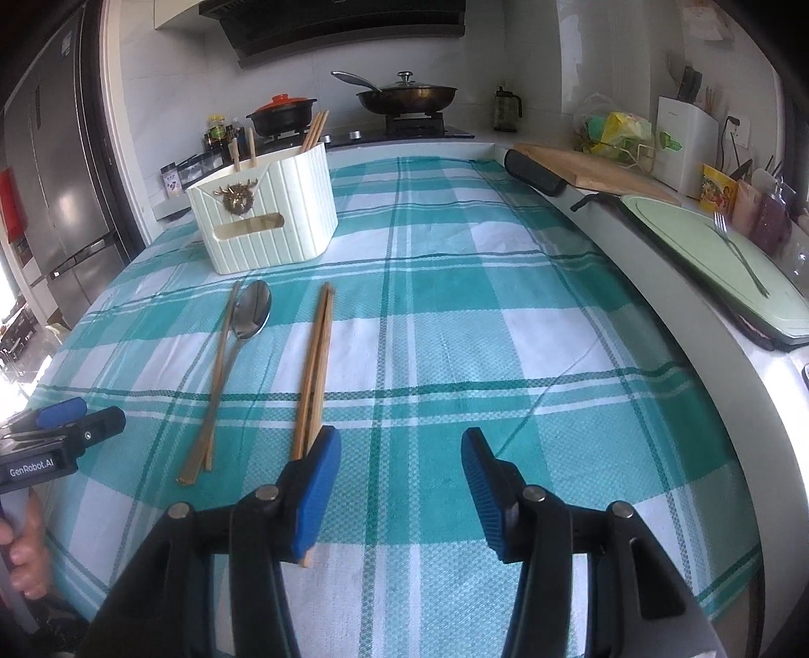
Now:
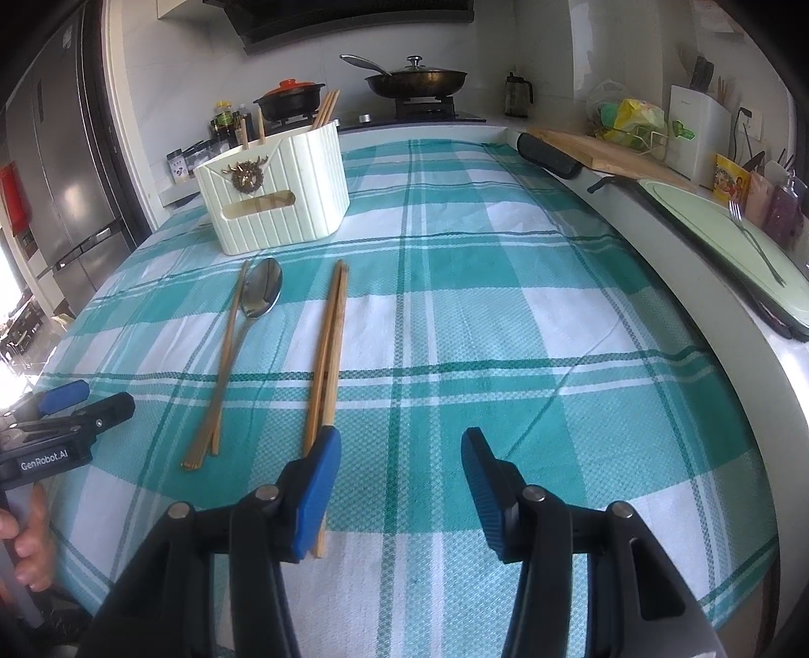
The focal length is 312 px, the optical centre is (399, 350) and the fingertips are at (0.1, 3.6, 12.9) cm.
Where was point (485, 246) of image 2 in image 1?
[467, 267]
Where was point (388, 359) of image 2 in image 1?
[370, 381]
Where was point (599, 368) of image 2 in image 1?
[574, 387]
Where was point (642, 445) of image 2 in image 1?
[615, 462]
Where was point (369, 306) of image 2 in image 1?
[353, 329]
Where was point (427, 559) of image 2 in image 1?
[405, 569]
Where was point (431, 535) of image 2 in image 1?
[409, 547]
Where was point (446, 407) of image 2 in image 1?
[424, 427]
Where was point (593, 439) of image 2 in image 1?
[565, 457]
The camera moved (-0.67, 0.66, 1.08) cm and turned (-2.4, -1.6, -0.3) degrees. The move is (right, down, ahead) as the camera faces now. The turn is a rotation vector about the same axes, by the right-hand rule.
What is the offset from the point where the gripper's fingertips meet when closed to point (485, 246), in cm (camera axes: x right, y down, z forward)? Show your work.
In image 1: (467, 267)
Lens distortion: small
Without the rotation = (467, 267) rotated by (2.4, 1.6, 0.3) degrees = (478, 253)
Disparity in x = 478 - 485 = -7 px, too small to triangulate
Estimated depth: about 28.0 cm
Right of the camera: about 8.2 cm
Down from the camera: about -10.0 cm
From the fingertips = (right, down, depth) - fingertips = (8.2, -10.0, 28.0) - (0.1, 3.6, 12.9) = (8.1, -13.6, 15.1) cm
Between the fingers? no
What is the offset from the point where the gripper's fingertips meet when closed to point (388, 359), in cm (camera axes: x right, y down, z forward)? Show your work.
In image 1: (370, 381)
Lens distortion: small
Without the rotation = (370, 381) rotated by (2.4, 1.6, 0.3) degrees = (379, 368)
Disparity in x = 379 - 388 = -9 px, too small to triangulate
Estimated depth: about 19.8 cm
Right of the camera = (x - centre x) * depth / focal length = (388 - 399) * 19.8 / 312 = -0.7 cm
Down from the camera = (y - centre y) * depth / focal length = (359 - 350) * 19.8 / 312 = 0.6 cm
From the fingertips = (right, down, depth) - fingertips = (-0.7, 0.6, 19.8) - (0.1, 3.6, 12.9) = (-0.8, -3.0, 6.9) cm
Between the fingers? no
